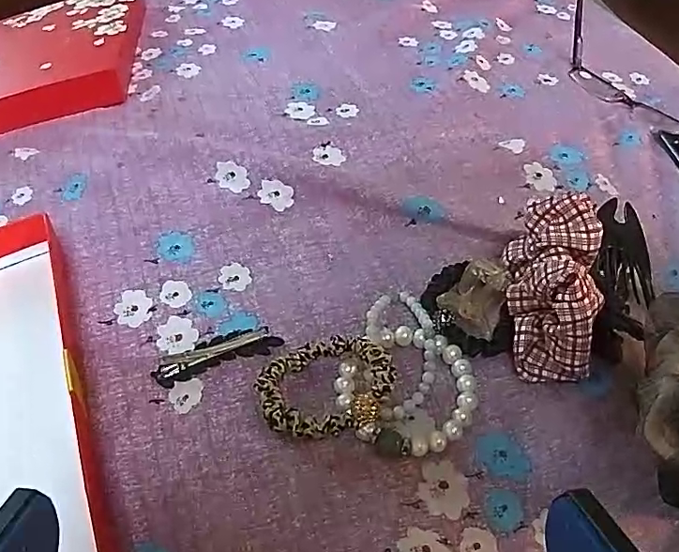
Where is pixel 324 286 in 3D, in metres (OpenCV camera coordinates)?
(-0.008, 0.006, 0.317)

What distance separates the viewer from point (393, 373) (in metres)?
0.26

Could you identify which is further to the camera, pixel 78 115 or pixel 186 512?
pixel 78 115

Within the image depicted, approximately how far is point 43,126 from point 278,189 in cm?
24.2

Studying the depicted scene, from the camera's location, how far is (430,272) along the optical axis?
322 millimetres

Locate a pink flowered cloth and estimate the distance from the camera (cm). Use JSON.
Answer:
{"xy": [309, 149], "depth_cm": 39.6}

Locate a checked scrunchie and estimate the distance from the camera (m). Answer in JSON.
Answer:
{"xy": [554, 284], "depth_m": 0.241}

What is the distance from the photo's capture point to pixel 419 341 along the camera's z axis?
0.936ft

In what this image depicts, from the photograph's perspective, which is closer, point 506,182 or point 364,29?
point 506,182

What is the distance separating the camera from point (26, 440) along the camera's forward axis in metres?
0.25

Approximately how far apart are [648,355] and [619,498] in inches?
2.64

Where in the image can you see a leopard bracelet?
[324,393]

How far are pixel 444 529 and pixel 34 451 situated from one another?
19.6 cm

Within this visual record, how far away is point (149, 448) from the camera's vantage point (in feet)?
0.82

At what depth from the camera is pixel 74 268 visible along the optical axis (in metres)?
0.33

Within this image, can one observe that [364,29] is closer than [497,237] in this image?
No

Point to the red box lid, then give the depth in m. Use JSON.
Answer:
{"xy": [26, 73], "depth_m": 0.449}

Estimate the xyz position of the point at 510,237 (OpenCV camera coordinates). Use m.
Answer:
(0.104, -0.024, 0.339)

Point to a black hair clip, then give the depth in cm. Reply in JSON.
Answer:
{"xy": [219, 353], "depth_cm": 28.2}

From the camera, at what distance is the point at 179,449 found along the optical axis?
9.91 inches

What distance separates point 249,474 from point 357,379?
6.8 centimetres

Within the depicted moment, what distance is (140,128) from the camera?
42.9cm
